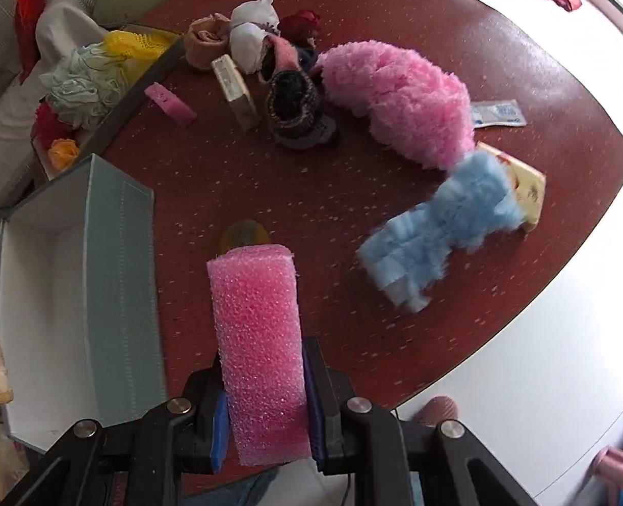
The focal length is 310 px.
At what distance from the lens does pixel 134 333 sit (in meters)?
0.248

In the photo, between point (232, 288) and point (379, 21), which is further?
point (379, 21)

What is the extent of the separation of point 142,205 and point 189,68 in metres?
0.215

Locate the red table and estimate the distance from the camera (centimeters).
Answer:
[377,338], 24.5 centimeters

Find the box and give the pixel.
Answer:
[71,287]

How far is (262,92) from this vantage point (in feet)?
1.010

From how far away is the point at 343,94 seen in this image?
9.83 inches

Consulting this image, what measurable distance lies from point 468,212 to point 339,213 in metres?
0.117

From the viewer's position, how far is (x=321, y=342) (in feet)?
0.825

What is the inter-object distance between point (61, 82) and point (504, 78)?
55.5 cm

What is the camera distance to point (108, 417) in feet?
0.593

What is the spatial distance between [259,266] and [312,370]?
3.8 centimetres

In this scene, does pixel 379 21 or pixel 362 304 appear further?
pixel 379 21

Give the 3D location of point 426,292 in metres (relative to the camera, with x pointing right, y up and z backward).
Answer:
(0.095, -0.031, -0.244)

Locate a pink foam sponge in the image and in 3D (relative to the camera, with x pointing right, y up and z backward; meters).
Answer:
[257,338], at (-0.015, -0.025, -0.088)

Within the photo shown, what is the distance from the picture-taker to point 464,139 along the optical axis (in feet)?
0.692

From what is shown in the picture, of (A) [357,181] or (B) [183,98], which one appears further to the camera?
(B) [183,98]

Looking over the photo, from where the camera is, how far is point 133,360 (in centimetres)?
23.6

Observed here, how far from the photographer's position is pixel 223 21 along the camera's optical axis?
0.952ft

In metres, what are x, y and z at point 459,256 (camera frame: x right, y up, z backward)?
(0.125, -0.002, -0.243)
